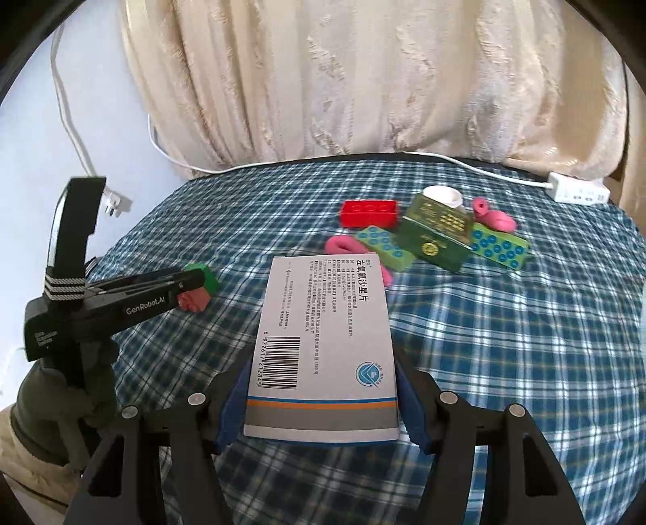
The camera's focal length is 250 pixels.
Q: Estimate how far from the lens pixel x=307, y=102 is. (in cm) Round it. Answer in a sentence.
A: The camera is separated from pixel x=307, y=102 by 41 cm.
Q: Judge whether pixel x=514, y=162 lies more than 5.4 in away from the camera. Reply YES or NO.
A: YES
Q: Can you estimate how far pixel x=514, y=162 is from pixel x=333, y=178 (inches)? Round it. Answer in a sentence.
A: The straight-line distance between pixel x=333, y=178 and pixel x=514, y=162 is 14 in.
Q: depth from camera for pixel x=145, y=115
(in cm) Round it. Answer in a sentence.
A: Looking through the camera, pixel x=145, y=115 is about 44 cm away.
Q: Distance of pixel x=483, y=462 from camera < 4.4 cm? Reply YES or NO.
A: NO
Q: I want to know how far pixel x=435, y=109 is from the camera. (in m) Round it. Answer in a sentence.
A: Relative to the camera, pixel x=435, y=109 sits at a depth of 0.33 m.
